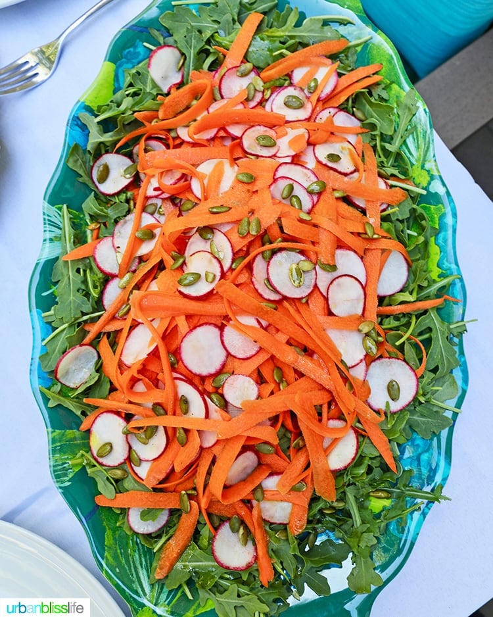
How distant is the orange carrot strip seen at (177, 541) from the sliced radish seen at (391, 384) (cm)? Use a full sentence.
The estimated distance from the orange carrot strip seen at (177, 541) to the sliced radish seen at (391, 384) is 16.6 cm.
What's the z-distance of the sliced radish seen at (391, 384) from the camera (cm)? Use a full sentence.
Relative to the camera, the sliced radish seen at (391, 384) sits at a depth of 47.7 cm.
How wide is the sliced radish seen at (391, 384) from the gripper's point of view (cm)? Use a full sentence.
In reality, the sliced radish seen at (391, 384) is 3.4 cm wide.
